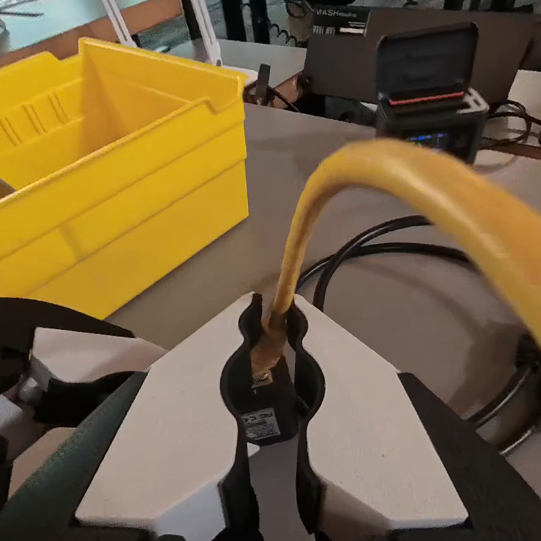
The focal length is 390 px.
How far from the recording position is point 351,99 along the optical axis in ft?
1.734

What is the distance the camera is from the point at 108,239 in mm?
242

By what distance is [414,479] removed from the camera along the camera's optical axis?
0.065 meters

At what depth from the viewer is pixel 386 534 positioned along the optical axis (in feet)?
0.185

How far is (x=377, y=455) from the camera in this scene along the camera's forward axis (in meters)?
0.070

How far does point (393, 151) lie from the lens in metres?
0.055

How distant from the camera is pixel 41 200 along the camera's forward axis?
204 millimetres

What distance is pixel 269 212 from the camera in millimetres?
341

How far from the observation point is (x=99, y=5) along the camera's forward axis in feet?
2.266

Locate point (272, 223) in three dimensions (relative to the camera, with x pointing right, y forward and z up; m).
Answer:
(0.002, 0.328, 0.035)

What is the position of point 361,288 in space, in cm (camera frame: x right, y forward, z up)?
(6.1, 26.1, -1.4)

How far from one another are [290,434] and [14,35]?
0.697 meters

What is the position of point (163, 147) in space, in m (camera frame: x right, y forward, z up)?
(-0.062, 0.244, 0.068)
